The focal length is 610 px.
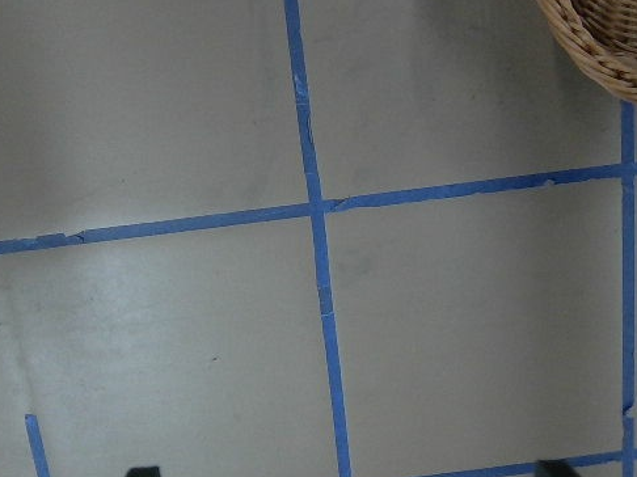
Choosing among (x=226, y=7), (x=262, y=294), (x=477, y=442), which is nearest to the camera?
(x=226, y=7)

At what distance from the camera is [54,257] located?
0.454 meters

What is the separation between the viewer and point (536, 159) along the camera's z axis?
1.514 ft

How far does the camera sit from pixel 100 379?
18.64 inches

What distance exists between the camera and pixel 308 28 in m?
0.435

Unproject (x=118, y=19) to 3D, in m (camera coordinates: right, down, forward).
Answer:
(-0.139, -0.153, 0.426)

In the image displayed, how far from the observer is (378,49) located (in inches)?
17.33

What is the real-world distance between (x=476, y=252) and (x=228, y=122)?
211 millimetres

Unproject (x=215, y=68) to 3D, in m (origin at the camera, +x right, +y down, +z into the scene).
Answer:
(-0.073, -0.121, 0.436)

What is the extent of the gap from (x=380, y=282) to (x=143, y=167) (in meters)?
0.198

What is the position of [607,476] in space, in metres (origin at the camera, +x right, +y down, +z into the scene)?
(0.244, 0.201, 0.515)

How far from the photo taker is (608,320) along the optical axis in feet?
1.604

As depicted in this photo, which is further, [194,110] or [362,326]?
[362,326]

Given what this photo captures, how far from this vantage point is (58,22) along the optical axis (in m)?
0.424

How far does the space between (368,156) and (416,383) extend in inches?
7.28

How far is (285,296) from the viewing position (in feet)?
1.540

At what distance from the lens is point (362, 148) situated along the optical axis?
0.452 meters

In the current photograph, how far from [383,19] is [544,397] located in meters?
0.322

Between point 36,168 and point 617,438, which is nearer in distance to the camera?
point 36,168

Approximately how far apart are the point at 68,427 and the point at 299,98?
1.039ft

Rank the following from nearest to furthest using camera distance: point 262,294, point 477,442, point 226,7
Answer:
1. point 226,7
2. point 262,294
3. point 477,442

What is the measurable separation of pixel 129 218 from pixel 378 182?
7.38 inches

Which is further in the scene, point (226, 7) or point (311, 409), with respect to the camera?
point (311, 409)
